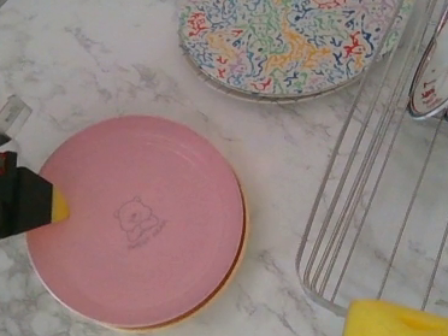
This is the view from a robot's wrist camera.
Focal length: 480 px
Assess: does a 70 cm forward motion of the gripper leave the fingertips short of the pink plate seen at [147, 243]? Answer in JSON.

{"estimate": false}

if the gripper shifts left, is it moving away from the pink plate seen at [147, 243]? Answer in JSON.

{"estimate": false}

